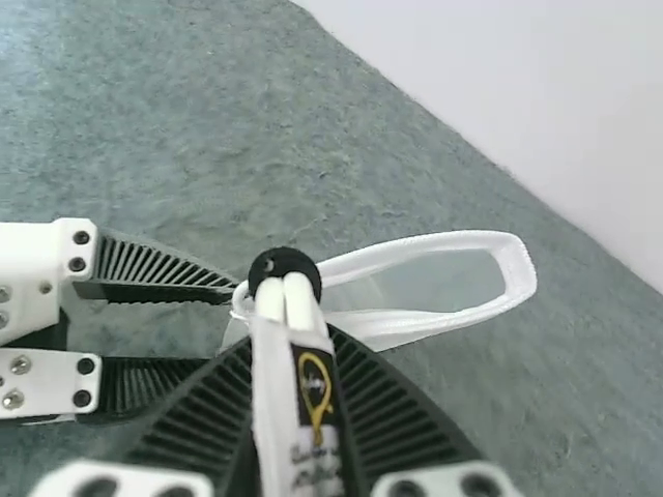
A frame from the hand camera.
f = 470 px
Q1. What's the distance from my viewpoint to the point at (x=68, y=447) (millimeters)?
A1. 305 millimeters

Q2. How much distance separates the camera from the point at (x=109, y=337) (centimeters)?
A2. 34.0 centimeters

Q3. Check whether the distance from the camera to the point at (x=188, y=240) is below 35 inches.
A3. Yes

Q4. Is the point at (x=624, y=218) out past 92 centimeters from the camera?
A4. No

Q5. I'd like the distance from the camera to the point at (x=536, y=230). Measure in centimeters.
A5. 51.1 centimeters

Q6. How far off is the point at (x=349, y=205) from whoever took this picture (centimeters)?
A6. 45.1 centimeters

